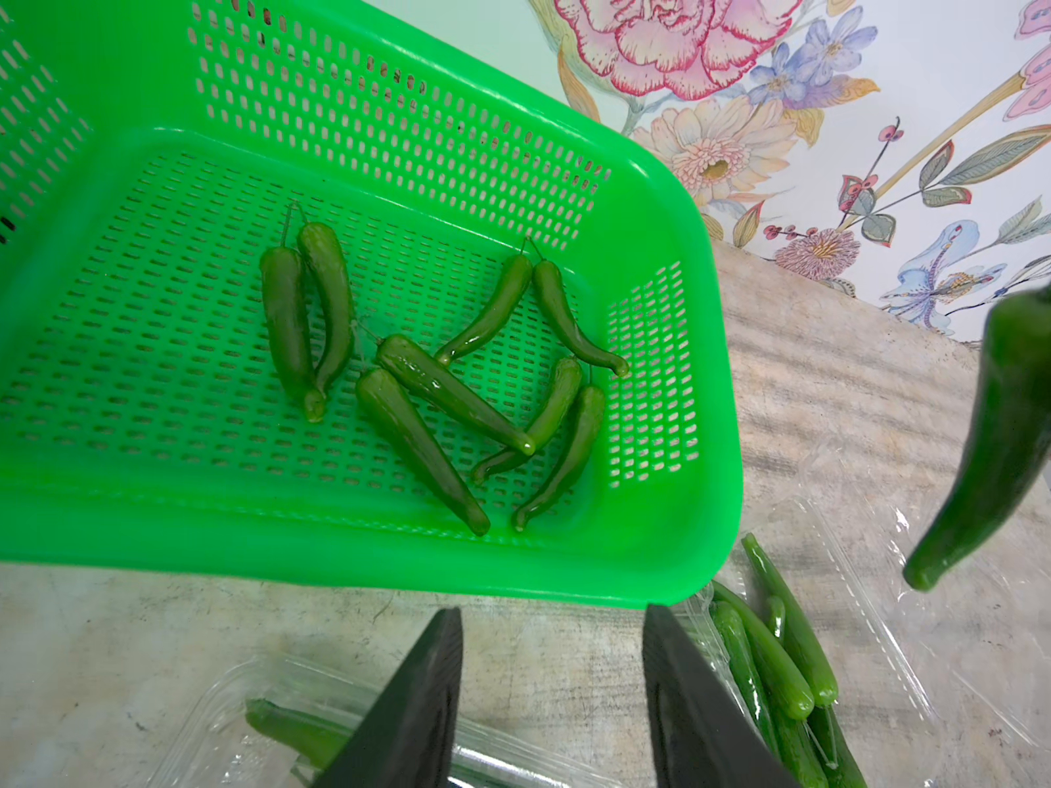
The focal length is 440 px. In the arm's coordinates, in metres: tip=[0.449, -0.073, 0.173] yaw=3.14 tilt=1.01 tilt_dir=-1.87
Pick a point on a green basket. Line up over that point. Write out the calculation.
Green basket: at (135, 129)
Going straight down, the gripper lands at: (425, 631)
Offset right in the picture ≈ -0.191 m
Offset up in the picture ≈ 0.234 m
Picture right, in the arm's axes = (cos(yaw), sin(yaw)) = (cos(3.14), sin(3.14)) = (-1.000, 0.002)
Picture up, in the arm's axes = (-sin(yaw), cos(yaw)) = (-0.002, -1.000)
Move = offset right × picture right + offset up × picture up = -0.191 × (-1.000, 0.002) + 0.234 × (-0.002, -1.000) = (0.191, -0.234) m
Target = tip + move = (0.449, -0.073) + (0.191, -0.234) = (0.640, -0.307) m
Distance to move = √(0.191² + (-0.234)²) = 0.302 m
Lined up to begin with (within 0.02 m)? 0.302 ≥ 0.02, so no
